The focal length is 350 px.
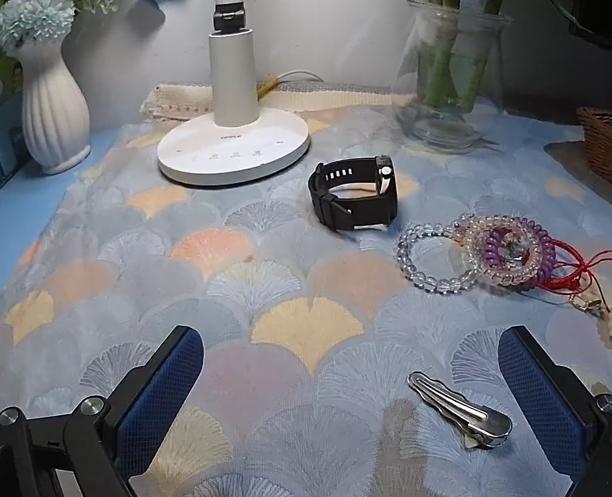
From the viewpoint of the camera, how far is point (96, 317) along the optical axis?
191 millimetres

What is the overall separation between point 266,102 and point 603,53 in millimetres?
562

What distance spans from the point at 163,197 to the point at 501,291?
27.4 centimetres

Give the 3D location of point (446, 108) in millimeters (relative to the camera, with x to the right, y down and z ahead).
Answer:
(149, -151, 336)

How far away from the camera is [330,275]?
215 mm

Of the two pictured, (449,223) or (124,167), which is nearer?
(449,223)

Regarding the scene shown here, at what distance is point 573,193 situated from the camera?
27.5 centimetres

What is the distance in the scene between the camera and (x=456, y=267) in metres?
0.21

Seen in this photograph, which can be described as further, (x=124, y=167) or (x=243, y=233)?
(x=124, y=167)

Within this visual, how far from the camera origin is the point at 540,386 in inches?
2.87

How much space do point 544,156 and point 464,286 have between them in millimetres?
261

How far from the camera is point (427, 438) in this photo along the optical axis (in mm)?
134

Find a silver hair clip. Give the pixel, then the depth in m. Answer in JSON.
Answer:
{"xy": [461, 410], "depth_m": 0.137}

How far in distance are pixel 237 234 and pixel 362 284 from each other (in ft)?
0.32

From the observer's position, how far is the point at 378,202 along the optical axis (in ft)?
0.74

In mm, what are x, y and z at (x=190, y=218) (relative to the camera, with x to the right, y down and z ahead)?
(-91, -22, 263)

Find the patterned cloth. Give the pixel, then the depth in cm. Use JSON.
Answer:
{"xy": [303, 293], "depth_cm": 20.4}

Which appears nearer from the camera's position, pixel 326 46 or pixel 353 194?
pixel 353 194

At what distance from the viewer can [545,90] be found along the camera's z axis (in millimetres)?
421
